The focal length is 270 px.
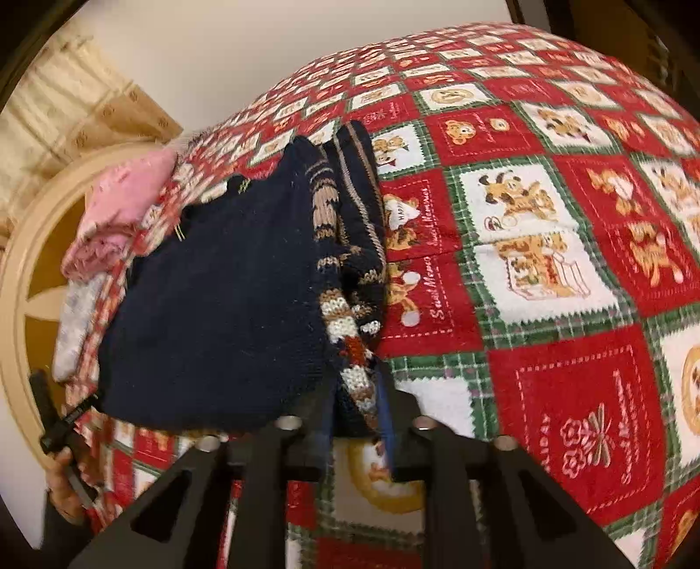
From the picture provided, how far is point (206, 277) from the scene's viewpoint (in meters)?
0.233

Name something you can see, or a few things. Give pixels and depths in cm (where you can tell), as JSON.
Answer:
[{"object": "sweater", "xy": [219, 298], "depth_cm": 20.8}, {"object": "tan round headboard", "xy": [26, 280]}]

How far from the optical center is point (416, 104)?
0.250m

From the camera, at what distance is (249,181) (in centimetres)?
29.5

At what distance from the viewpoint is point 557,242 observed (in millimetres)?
126

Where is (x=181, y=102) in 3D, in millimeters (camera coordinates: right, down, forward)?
(-1131, -1317, 1130)

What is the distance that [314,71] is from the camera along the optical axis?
707 millimetres

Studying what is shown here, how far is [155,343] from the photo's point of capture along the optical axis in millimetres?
229

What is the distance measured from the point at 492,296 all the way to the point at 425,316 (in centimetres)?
3.9

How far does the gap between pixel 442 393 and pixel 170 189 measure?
0.915m

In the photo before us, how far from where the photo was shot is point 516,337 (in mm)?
114

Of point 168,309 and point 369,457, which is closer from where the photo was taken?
point 369,457

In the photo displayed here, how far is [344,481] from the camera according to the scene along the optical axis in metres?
0.116

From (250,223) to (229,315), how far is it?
99mm

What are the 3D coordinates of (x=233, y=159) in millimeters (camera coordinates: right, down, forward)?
(-248, -297, 464)

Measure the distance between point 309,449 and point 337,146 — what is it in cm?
23.9

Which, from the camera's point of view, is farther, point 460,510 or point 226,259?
point 226,259

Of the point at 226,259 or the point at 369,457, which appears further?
the point at 226,259
